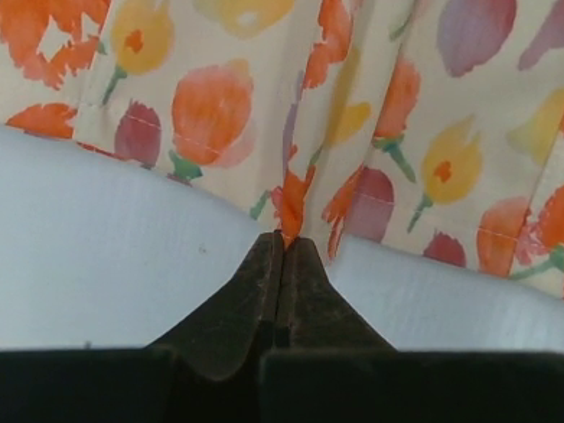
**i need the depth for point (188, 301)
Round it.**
Approximately 21 cm.

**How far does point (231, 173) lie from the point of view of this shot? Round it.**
The camera is 18 cm from point (231, 173).

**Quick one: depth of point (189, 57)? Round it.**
18 cm from the camera.

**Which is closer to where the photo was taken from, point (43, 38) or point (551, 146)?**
Point (551, 146) is nearer the lens.

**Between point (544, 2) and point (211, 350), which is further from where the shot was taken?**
point (544, 2)

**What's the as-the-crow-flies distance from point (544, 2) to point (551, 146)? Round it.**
It comes to 4 cm.

